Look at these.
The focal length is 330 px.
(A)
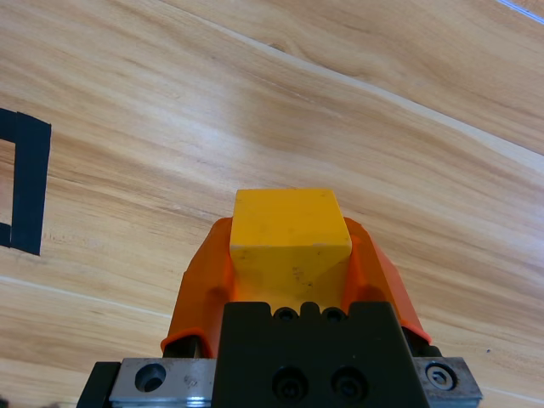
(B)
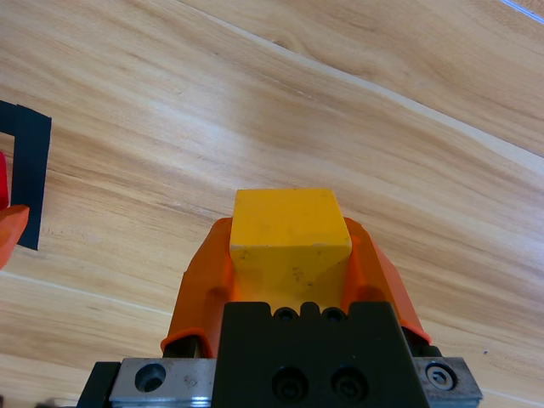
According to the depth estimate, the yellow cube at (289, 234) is 11.7 centimetres from the camera.
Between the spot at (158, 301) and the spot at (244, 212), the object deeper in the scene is the spot at (158, 301).
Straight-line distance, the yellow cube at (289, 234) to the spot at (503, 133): 19.0 centimetres.
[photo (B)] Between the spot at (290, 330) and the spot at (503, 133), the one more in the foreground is the spot at (290, 330).
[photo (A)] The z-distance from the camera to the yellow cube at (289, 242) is 11.4 centimetres.
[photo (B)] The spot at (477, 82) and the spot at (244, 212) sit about 17.7 centimetres from each other.
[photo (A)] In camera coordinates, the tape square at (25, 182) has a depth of 21.9 centimetres.
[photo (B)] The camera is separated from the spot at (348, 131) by 21.4 centimetres.
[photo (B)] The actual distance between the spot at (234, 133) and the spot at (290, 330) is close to 15.8 centimetres.
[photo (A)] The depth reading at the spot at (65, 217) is 23.2 centimetres.
